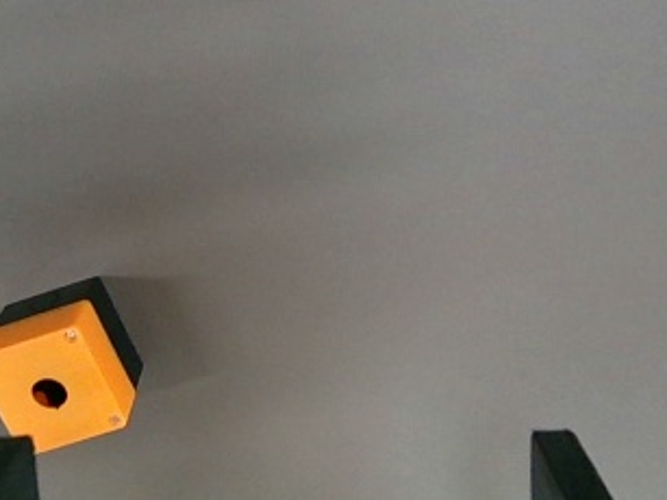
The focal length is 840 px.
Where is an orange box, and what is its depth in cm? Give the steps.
Position in the image: (57, 366)
Edges: (25, 300), (93, 436)
Size in pixels = √((93 - 25)² + (436 - 300)²) = 152 px
Physical size ≈ 9.9 cm
Distance = focal length · physical size / size in pixels = 840 · 9.9 / 152 = 54.7 cm
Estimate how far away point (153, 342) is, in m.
0.57
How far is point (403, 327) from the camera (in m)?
0.58
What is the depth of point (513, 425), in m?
0.61
